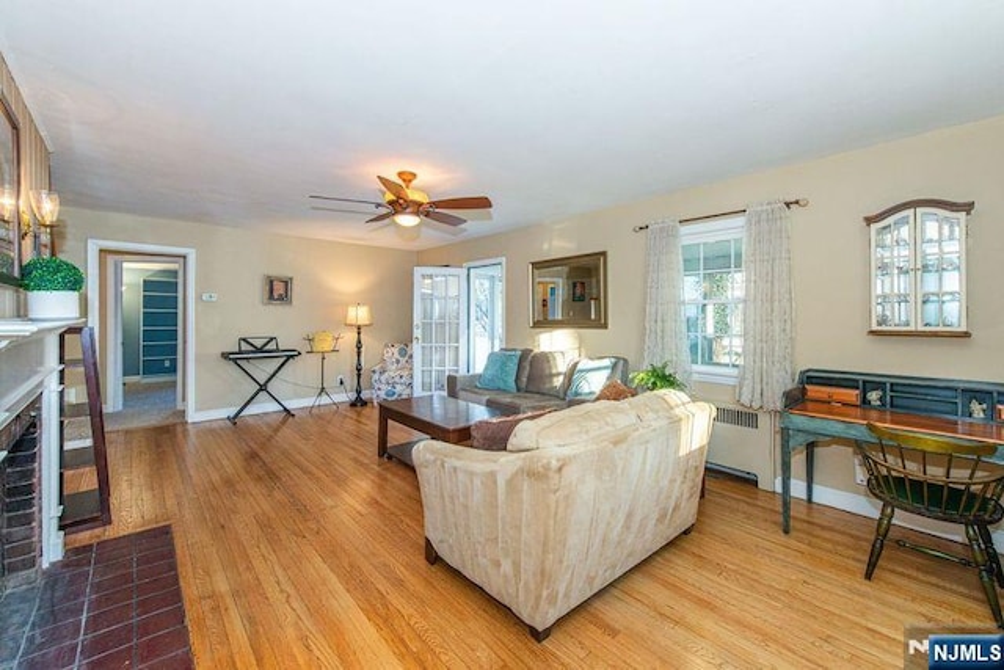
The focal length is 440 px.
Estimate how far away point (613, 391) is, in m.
2.826
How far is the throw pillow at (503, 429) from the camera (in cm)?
206.4
